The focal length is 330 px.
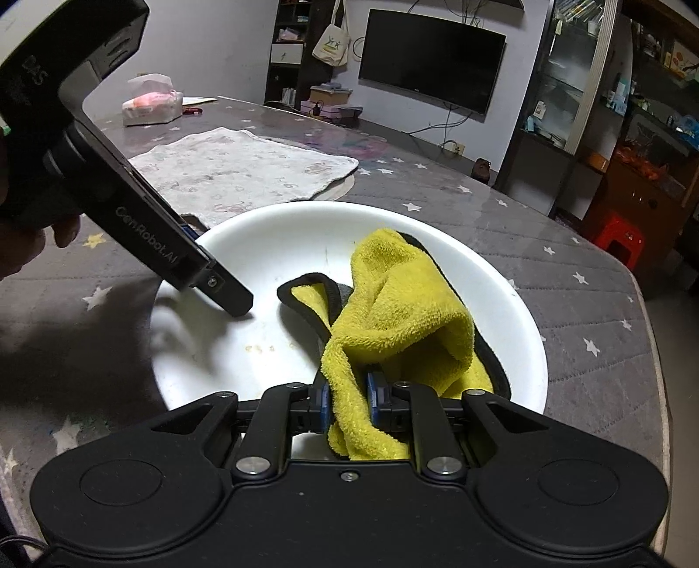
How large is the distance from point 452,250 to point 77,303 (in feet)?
0.951

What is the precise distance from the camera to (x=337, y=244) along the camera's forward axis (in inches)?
10.23

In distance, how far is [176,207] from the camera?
11.55 inches

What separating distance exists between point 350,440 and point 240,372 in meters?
0.094

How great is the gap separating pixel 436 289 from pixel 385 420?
0.066 m

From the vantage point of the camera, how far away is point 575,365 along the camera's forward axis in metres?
0.222

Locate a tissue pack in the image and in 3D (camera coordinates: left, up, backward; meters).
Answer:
[151, 103], at (0.402, 0.378, -0.491)

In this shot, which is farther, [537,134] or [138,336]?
[537,134]

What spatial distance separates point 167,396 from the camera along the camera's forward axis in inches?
4.35

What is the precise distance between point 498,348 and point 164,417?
19.2 centimetres

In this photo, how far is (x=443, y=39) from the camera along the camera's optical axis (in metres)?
1.677

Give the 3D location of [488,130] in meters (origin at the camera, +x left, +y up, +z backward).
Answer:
(-0.949, 1.090, -1.902)

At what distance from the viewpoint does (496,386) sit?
134 millimetres

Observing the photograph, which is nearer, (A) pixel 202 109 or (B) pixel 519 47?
(A) pixel 202 109

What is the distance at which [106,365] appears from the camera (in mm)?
152

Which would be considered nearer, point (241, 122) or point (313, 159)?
point (313, 159)

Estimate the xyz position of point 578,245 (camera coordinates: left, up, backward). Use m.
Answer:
(-0.363, 0.071, -0.422)

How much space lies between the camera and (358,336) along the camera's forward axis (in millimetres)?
127
